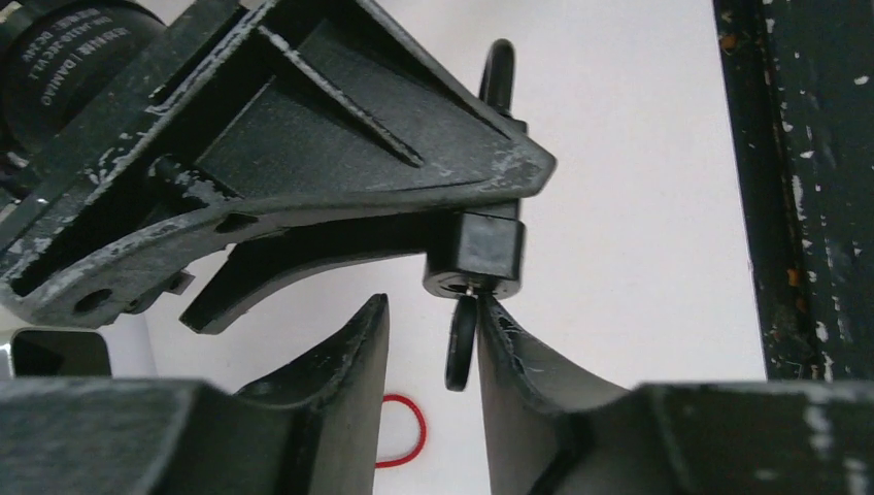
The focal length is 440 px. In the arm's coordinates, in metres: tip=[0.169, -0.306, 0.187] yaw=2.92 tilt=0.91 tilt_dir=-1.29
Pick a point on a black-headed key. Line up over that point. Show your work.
Black-headed key: at (463, 345)
Spot straight below the gripper: (573, 247)
Gap right in the image ≈ 0.016 m, ignoring height (the point only appears left of the landing spot because of the viewpoint)
Gap up in the image ≈ -0.011 m
Image right, in the arm's axes = (cos(yaw), sin(yaw)) = (cos(2.92), sin(2.92)) = (-0.976, 0.220)
Image up, in the arm's axes = (-sin(yaw), cos(yaw)) = (-0.220, -0.976)
Move = gap right · image right + gap up · image up = 0.016 · (-0.976, 0.220) + (-0.011) · (-0.220, -0.976) = (-0.013, 0.014) m
New position = tip + move = (0.169, -0.306) + (-0.013, 0.014) = (0.156, -0.292) m
Length of the move = √((-0.013)² + 0.014²) = 0.019 m
Lined up before the move (within 0.02 m)? 0.019 < 0.02, so yes
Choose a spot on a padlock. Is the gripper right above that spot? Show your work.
Padlock: at (486, 253)
Spot straight below the gripper: (573, 247)
Gap right in the image ≈ 0.029 m, ignoring height (the point only appears left of the landing spot because of the viewpoint)
Gap up in the image ≈ 0.020 m
Image right, in the arm's axes = (cos(yaw), sin(yaw)) = (cos(2.92), sin(2.92)) = (-0.976, 0.220)
Image up, in the arm's axes = (-sin(yaw), cos(yaw)) = (-0.220, -0.976)
Move = gap right · image right + gap up · image up = 0.029 · (-0.976, 0.220) + 0.020 · (-0.220, -0.976) = (-0.033, -0.013) m
New position = tip + move = (0.169, -0.306) + (-0.033, -0.013) = (0.136, -0.319) m
Length of the move = √((-0.033)² + (-0.013)²) = 0.035 m
Lined up (within 0.02 m)? 0.035 ≥ 0.02, so no
